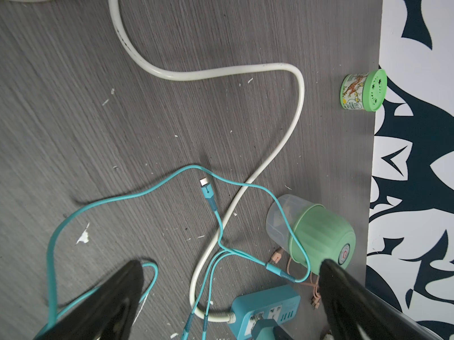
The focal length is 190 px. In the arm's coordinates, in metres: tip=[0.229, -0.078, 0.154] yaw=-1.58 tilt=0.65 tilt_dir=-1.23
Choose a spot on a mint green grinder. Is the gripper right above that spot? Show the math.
Mint green grinder: at (323, 231)
Where the gripper would land: (155, 187)
Gap right in the image ≈ 0.178 m
Gap up in the image ≈ -0.069 m
Image right, in the arm's axes = (cos(yaw), sin(yaw)) = (cos(-1.58), sin(-1.58)) = (-0.009, -1.000)
Image up, in the arm's axes = (-sin(yaw), cos(yaw)) = (1.000, -0.009)
Move = gap right · image right + gap up · image up = 0.178 · (-0.009, -1.000) + (-0.069) · (1.000, -0.009) = (-0.071, -0.177) m
New position = tip + move = (0.229, -0.078) + (-0.071, -0.177) = (0.158, -0.255) m
Length of the move = √((-0.071)² + (-0.177)²) = 0.191 m
Lined up (within 0.02 m)? 0.191 ≥ 0.02, so no
